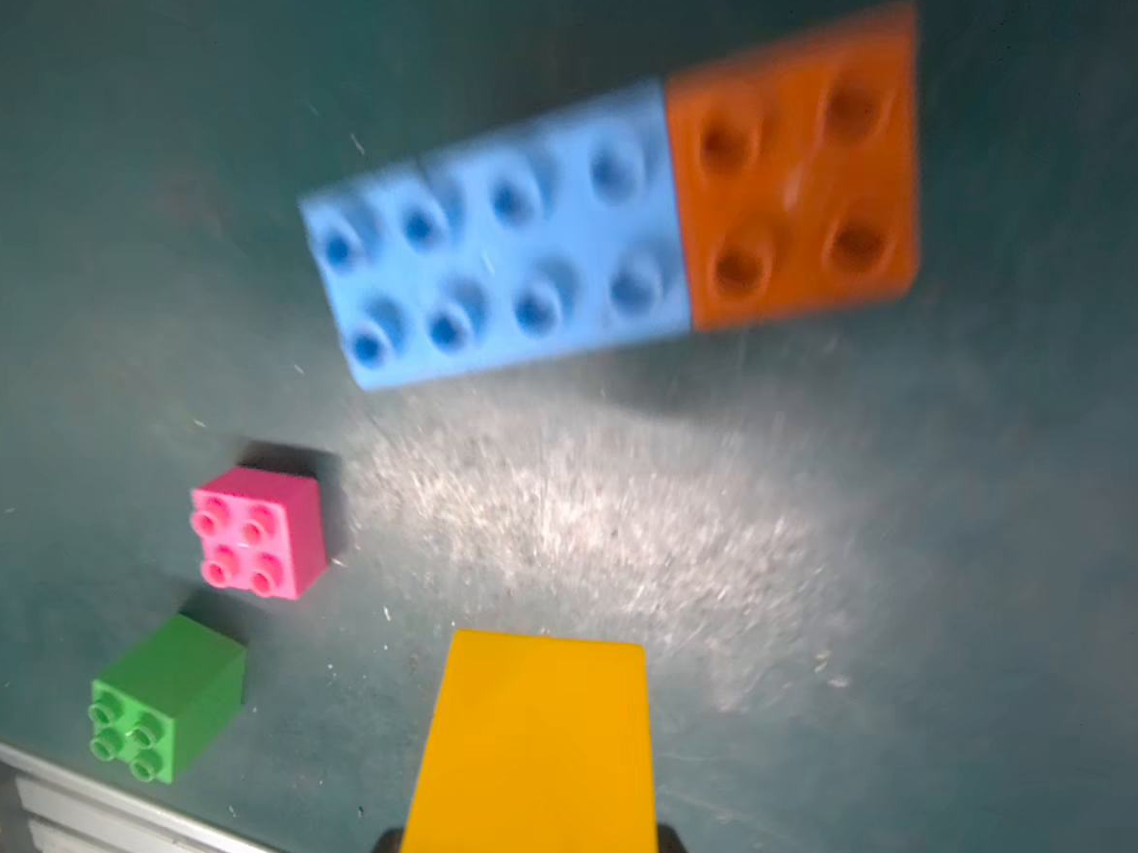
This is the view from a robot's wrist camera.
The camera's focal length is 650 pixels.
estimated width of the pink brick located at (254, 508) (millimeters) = 38
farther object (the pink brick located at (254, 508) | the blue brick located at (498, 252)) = pink brick
